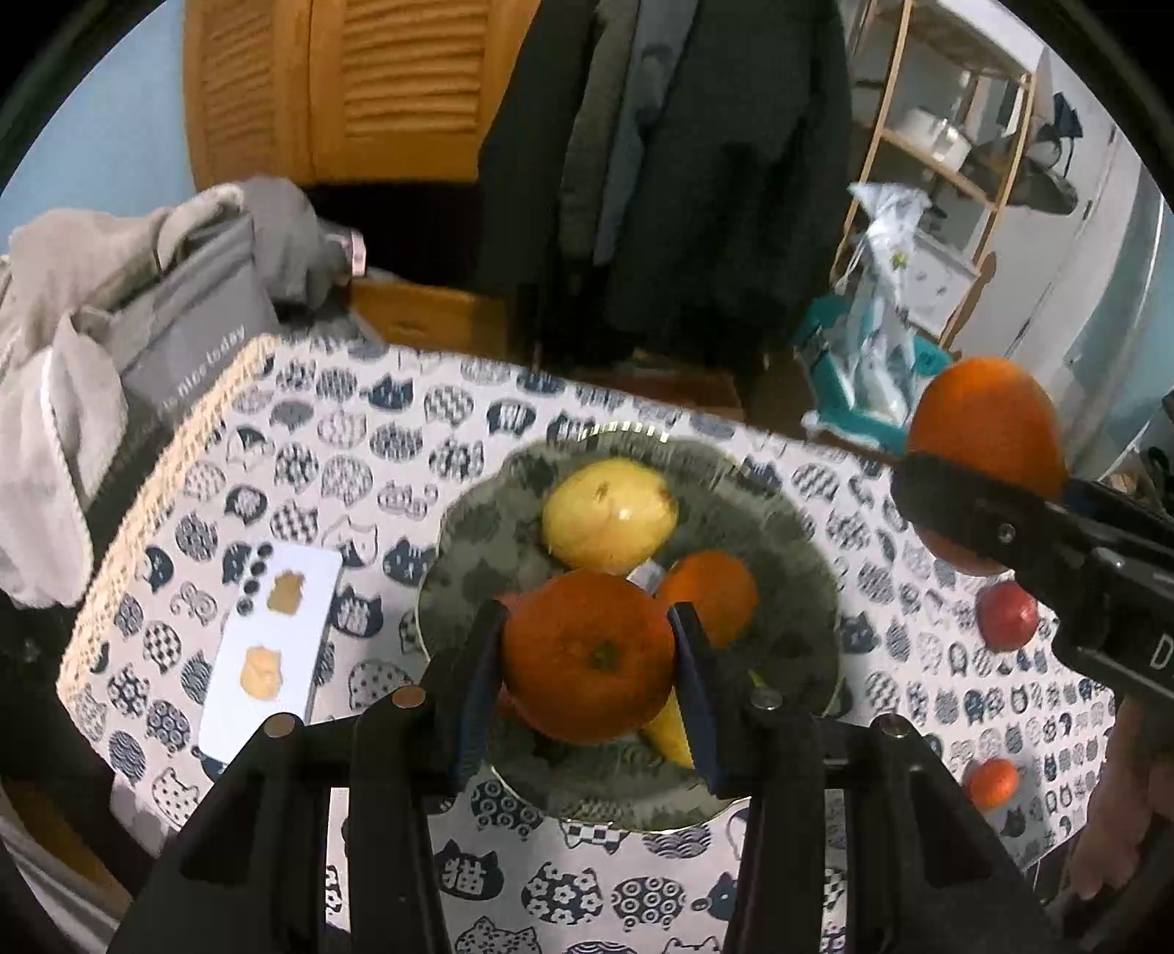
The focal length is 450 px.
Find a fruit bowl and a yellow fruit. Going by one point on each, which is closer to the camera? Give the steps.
Fruit bowl: pixel (621, 783), depth ≈ 21.8 cm
Yellow fruit: pixel (613, 511), depth ≈ 24.8 cm
Comparison: 21.8 < 24.8
Closer: fruit bowl
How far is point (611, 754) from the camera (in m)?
0.229
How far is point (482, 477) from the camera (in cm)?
31.9
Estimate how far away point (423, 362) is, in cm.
35.5
